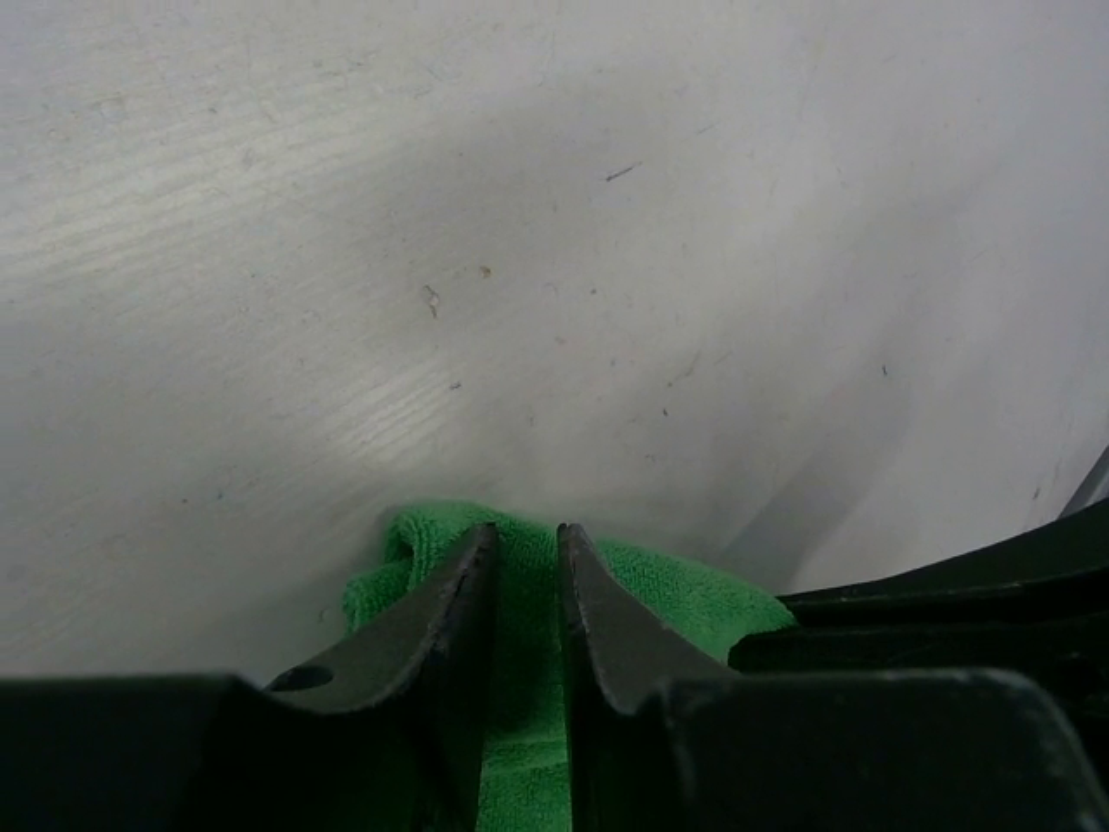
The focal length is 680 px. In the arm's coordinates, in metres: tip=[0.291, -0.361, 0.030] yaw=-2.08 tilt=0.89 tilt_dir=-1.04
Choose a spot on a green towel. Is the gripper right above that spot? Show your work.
Green towel: at (702, 602)
Spot straight below the gripper: (510, 524)
Gap right in the image ≈ 0.048 m
Gap up in the image ≈ -0.025 m
Image right, in the arm's axes = (cos(yaw), sin(yaw)) = (cos(-2.08), sin(-2.08)) = (-0.487, -0.873)
Image up, in the arm's axes = (-sin(yaw), cos(yaw)) = (0.873, -0.487)
Move = gap right · image right + gap up · image up = 0.048 · (-0.487, -0.873) + (-0.025) · (0.873, -0.487) = (-0.045, -0.030) m
New position = tip + move = (0.291, -0.361) + (-0.045, -0.030) = (0.246, -0.391) m
Length of the move = √((-0.045)² + (-0.030)²) = 0.054 m
Lined up (within 0.02 m)? 0.054 ≥ 0.02, so no
